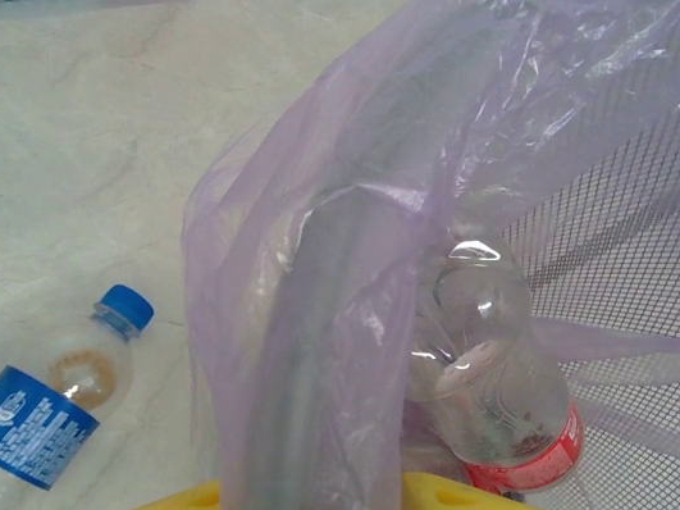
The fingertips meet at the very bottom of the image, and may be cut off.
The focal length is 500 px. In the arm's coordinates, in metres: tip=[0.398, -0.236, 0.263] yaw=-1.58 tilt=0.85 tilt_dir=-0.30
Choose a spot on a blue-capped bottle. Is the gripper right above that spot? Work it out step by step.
Blue-capped bottle: pixel (17, 438)
Going straight down, the gripper lands at: (204, 492)
Offset right in the picture ≈ -0.095 m
Offset up in the picture ≈ 0.024 m
Picture right, in the arm's axes = (cos(yaw), sin(yaw)) = (cos(-1.58), sin(-1.58)) = (-0.009, -1.000)
Picture up, in the arm's axes = (-sin(yaw), cos(yaw)) = (1.000, -0.009)
Move = offset right × picture right + offset up × picture up = -0.095 × (-0.009, -1.000) + 0.024 × (1.000, -0.009) = (0.025, 0.095) m
Goal = tip + move = (0.398, -0.236) + (0.025, 0.095) = (0.423, -0.141) m
Distance to move = √(0.025² + 0.095²) = 0.098 m
Lined up (within 0.02 m)? 0.098 ≥ 0.02, so no
